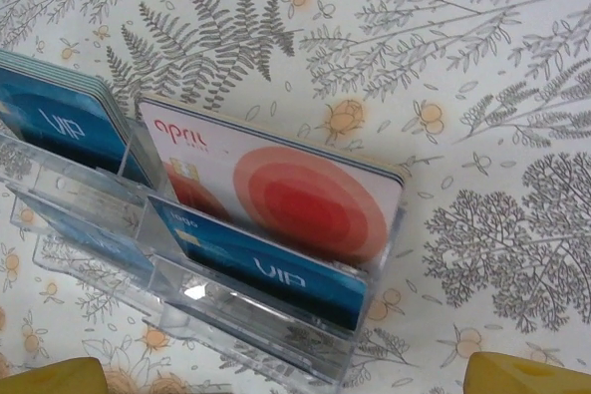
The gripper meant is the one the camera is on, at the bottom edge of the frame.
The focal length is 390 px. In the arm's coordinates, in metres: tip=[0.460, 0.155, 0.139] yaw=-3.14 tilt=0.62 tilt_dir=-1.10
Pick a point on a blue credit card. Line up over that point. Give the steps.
Blue credit card: pixel (328, 291)
Where the gripper would land: (337, 330)
Error right in the image ≈ 0.002 m
Error up in the image ≈ 0.018 m
Image right, in the arm's axes = (cos(yaw), sin(yaw)) = (cos(-3.14), sin(-3.14)) = (-1.000, -0.002)
Image up, in the arm's axes = (-sin(yaw), cos(yaw)) = (0.002, -1.000)
Move = error right × image right + error up × image up = 0.002 × (-1.000, -0.002) + 0.018 × (0.002, -1.000) = (-0.002, -0.018) m
New position = tip + move = (0.460, 0.155) + (-0.002, -0.018) = (0.458, 0.137) m
Distance to move = √((-0.002)² + (-0.018)²) = 0.018 m
Lined up before the move (within 0.02 m)? 0.018 < 0.02, so yes
